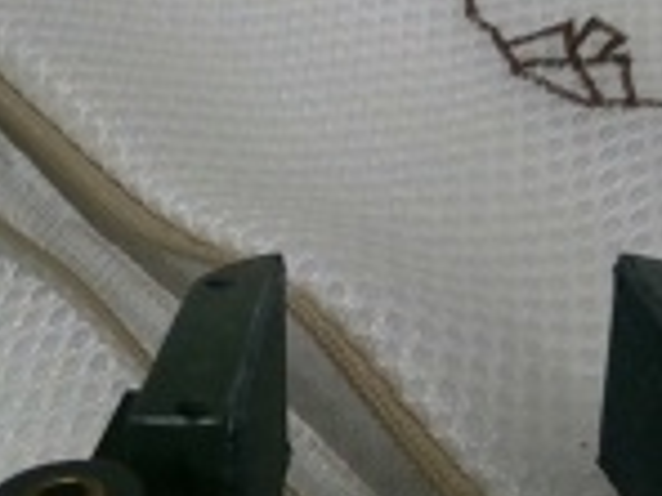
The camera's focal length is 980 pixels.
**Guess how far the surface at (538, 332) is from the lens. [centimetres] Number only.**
12.8

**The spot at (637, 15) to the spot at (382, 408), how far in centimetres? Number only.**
8.0

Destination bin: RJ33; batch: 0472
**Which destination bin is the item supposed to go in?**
The item should go in destination bin RJ33.

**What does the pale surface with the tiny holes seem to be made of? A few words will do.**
White mesh fabric

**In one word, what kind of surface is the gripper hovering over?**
Fabric

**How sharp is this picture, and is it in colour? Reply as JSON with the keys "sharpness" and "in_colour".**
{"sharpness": "blurry", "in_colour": true}

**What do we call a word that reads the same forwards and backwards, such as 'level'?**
A word that reads the same in both directions is called a palindrome.

